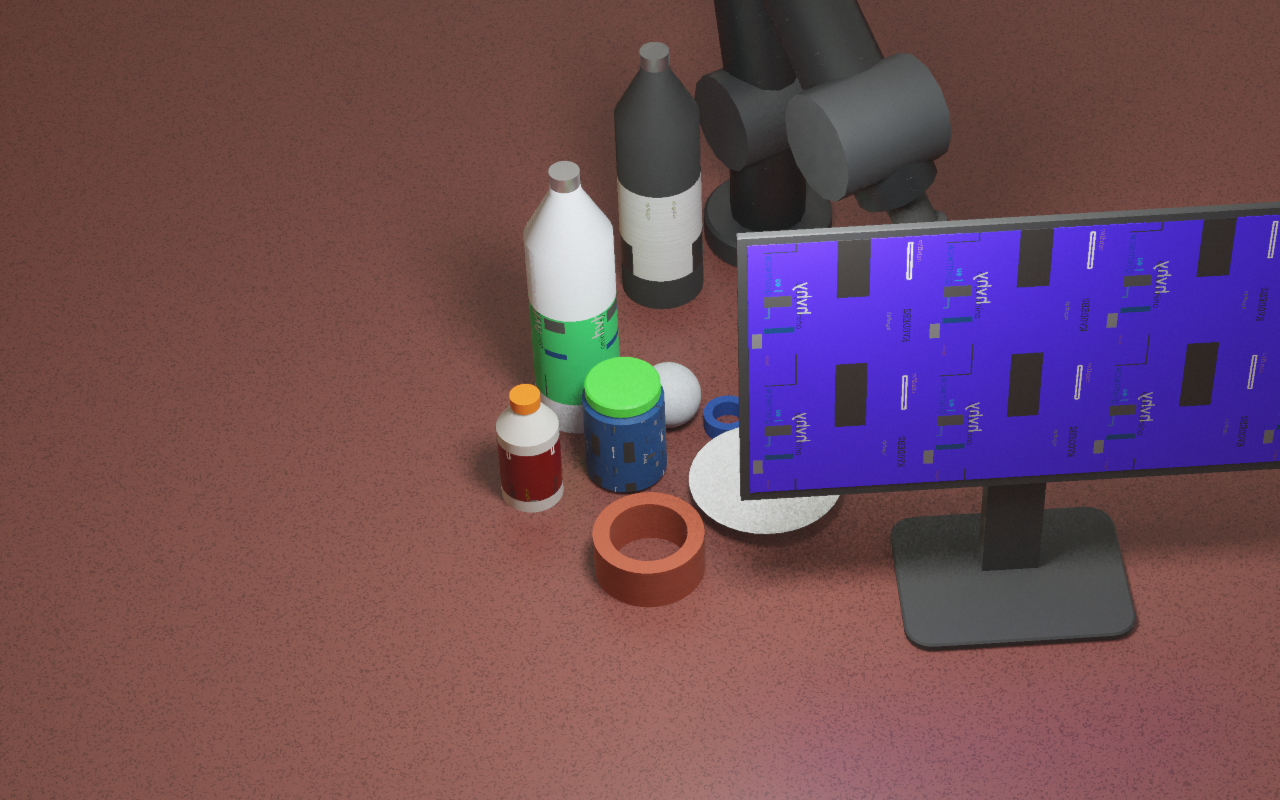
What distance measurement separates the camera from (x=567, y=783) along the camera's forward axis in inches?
103.27

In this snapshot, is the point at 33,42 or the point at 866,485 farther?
the point at 33,42

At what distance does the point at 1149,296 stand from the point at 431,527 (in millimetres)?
766

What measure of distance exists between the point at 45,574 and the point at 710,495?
0.66 meters

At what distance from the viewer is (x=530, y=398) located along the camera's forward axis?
2797 mm

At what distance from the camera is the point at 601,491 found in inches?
113.77

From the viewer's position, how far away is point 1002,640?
8.914 ft

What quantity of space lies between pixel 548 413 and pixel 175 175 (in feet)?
2.25

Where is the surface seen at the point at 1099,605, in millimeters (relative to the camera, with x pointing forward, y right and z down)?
(2744, 438, 196)

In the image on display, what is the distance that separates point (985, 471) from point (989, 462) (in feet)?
0.04

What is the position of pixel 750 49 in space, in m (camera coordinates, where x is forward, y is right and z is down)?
(2.965, 0.114, -0.361)

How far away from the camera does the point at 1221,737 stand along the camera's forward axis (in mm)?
2636

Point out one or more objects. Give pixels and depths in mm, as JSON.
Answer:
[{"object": "jar", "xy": [624, 424], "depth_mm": 2814}]

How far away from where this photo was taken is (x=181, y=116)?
11.000 feet

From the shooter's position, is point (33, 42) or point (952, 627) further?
point (33, 42)

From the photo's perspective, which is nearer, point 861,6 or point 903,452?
point 903,452

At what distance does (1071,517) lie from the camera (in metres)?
2.83

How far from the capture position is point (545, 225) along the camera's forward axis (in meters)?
2.79
